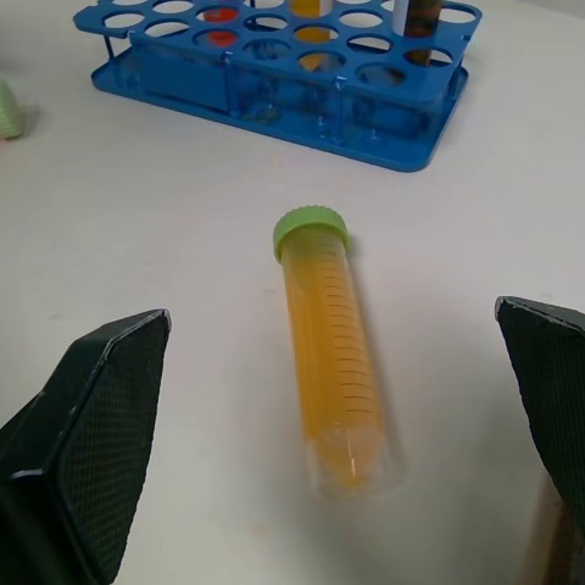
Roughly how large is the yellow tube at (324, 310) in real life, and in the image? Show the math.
Actual size ~ 11.5 cm
Endpoints: (307, 206), (355, 492)
Size in the image = sqrt((355 - 307)**2 + (492 - 206)**2) = 290 px
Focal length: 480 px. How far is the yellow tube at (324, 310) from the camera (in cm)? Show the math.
Distance from the camera = focal length * actual size / size in the image = 480 * 11.5 / 290 = 19.0 cm
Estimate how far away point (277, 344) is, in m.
0.200
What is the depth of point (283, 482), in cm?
16.5
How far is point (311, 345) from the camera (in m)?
0.176
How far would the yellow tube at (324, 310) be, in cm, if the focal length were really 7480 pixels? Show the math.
Distance from the camera = focal length * actual size / size in the image = 7480 * 11.5 / 290 = 296.6 cm
